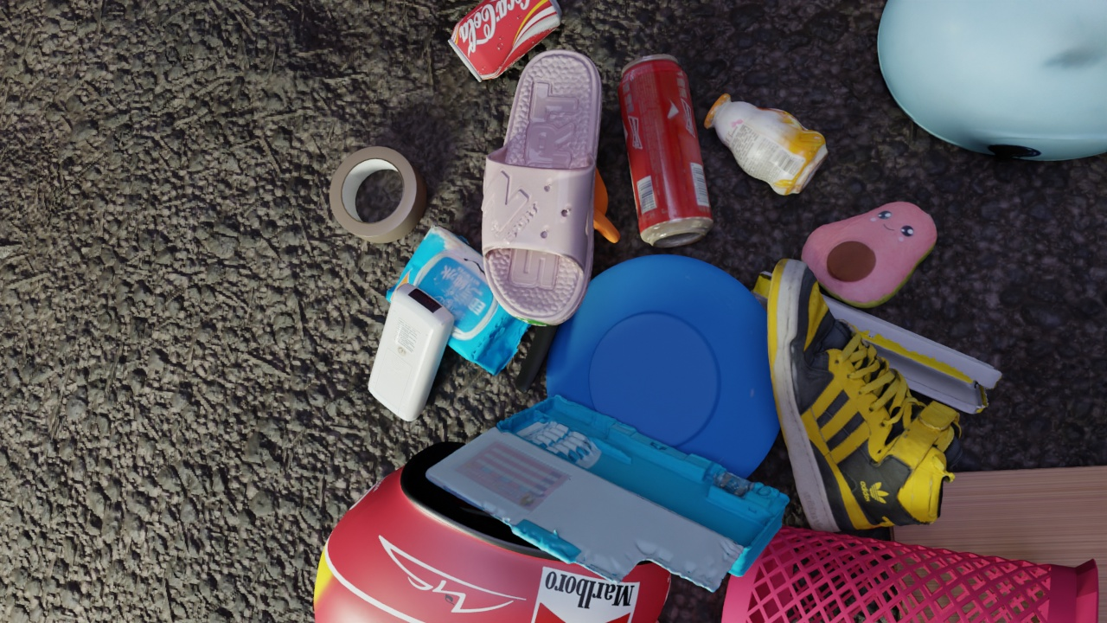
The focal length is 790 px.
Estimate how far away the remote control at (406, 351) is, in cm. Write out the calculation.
Opposite edges: (428, 294), (386, 408)
Actual size across the line of sight ≈ 11.3 cm
Size in pixels = √((428 - 386)² + (408 - 294)²) = 121 px
Distance from the camera = focal length · actual size / size in pixels = 790 · 11.3 / 121 = 73.8 cm
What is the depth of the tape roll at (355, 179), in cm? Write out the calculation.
Opposite edges: (329, 195), (426, 195)
Actual size across the line of sight ≈ 9.9 cm
Size in pixels = 426 - 329 = 97 px
Distance from the camera = focal length · actual size / size in pixels = 790 · 9.9 / 97 = 80.6 cm
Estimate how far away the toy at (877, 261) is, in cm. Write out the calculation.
Opposite edges: (808, 267), (935, 224)
Actual size across the line of sight ≈ 11.7 cm
Size in pixels = √((935 - 808)² + (267 - 224)²) = 134 px
Distance from the camera = focal length · actual size / size in pixels = 790 · 11.7 / 134 = 69.0 cm
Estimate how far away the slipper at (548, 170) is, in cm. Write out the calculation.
Opposite edges: (550, 50), (533, 324)
Actual size across the line of sight ≈ 22.6 cm
Size in pixels = √((550 - 533)² + (324 - 50)²) = 275 px
Distance from the camera = focal length · actual size / size in pixels = 790 · 22.6 / 275 = 64.9 cm
